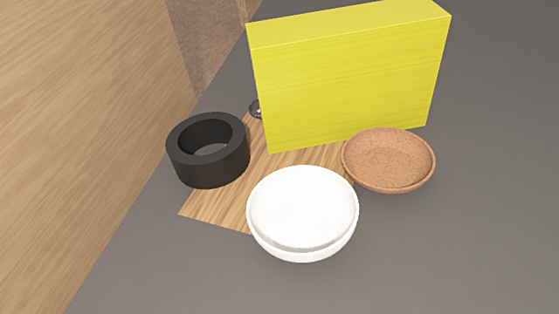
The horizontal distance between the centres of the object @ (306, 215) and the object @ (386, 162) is 14 centimetres.
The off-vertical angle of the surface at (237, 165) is 0 degrees.
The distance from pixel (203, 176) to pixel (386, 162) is 24 centimetres.
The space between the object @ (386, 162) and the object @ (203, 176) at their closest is 13 centimetres.
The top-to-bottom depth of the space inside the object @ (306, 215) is 4 centimetres.
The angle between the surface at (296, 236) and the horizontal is 0 degrees.
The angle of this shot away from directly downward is 46 degrees.
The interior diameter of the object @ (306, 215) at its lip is 12 centimetres.
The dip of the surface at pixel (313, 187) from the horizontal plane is 51 degrees.
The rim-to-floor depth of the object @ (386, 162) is 2 centimetres.
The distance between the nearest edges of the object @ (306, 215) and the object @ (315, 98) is 7 centimetres.
